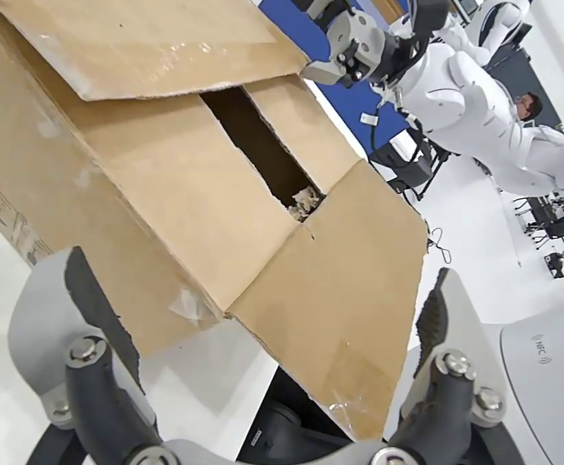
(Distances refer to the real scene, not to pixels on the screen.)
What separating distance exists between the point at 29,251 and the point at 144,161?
0.143 metres

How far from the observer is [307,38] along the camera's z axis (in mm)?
1080

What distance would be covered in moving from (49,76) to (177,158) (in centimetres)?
7.4

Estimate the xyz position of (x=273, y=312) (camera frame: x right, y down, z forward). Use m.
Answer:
(-0.005, 0.045, 0.184)

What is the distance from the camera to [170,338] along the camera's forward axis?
0.663ft

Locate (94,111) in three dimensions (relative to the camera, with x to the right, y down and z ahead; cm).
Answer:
(-9.9, -6.4, 17.3)

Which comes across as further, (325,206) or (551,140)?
(551,140)

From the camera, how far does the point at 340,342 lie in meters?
0.207

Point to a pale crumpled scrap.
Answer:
(304, 202)

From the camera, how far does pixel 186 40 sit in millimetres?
243

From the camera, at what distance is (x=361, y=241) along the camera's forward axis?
279 mm

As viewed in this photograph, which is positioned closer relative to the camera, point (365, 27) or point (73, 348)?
point (73, 348)

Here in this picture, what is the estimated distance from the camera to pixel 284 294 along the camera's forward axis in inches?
7.69

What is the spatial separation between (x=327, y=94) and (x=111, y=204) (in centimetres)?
111.4

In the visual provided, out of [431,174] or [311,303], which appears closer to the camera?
[311,303]

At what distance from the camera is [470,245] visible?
3.684 m

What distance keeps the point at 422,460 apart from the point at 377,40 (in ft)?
1.476

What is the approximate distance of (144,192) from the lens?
0.170m
